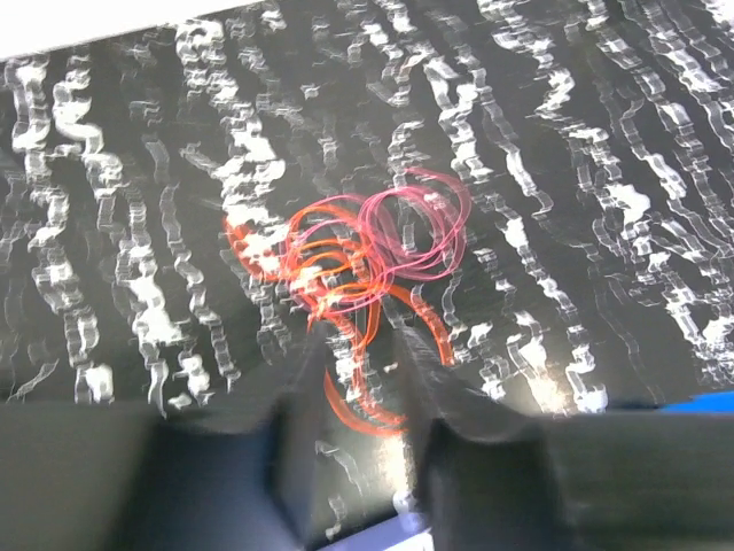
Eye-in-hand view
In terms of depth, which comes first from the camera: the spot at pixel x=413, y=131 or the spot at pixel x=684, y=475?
spot at pixel x=684, y=475
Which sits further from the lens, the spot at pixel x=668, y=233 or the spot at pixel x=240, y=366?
spot at pixel x=668, y=233
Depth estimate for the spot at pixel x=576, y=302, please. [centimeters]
39.3
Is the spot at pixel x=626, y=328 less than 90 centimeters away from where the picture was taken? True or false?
True.
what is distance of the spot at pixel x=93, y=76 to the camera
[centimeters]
43.2
